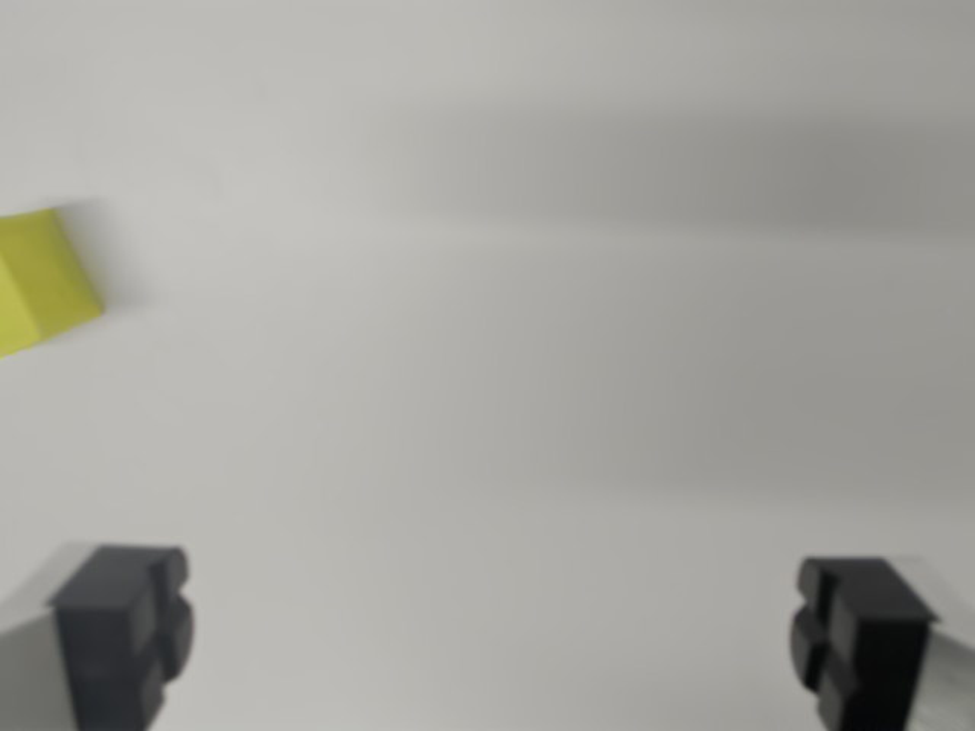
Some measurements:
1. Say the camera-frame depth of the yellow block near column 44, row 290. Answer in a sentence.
From the lens, the yellow block near column 44, row 290 is about 13.1 inches away.
